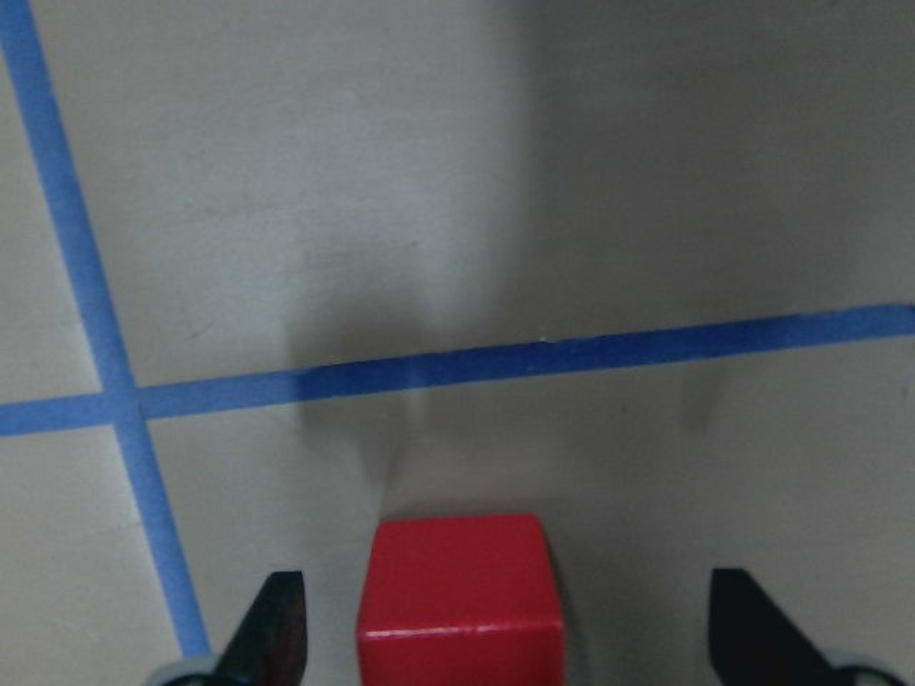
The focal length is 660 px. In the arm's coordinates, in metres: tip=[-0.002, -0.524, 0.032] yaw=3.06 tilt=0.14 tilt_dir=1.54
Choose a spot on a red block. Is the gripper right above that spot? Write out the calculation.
Red block: pixel (459, 610)
Where the gripper would land: (506, 535)
Error right in the picture ≈ -0.013 m
Error up in the picture ≈ -0.007 m
Picture right, in the arm's axes = (cos(yaw), sin(yaw)) = (cos(3.06), sin(3.06)) = (-0.997, 0.082)
Picture up, in the arm's axes = (-sin(yaw), cos(yaw)) = (-0.082, -0.997)
Move = error right × picture right + error up × picture up = -0.013 × (-0.997, 0.082) + (-0.007) × (-0.082, -0.997) = (0.014, 0.006) m
Goal = tip + move = (-0.002, -0.524) + (0.014, 0.006) = (0.012, -0.518) m
Distance to move = √(0.014² + 0.006²) = 0.015 m
Lined up (within 0.02 m)? 0.015 < 0.02, so yes
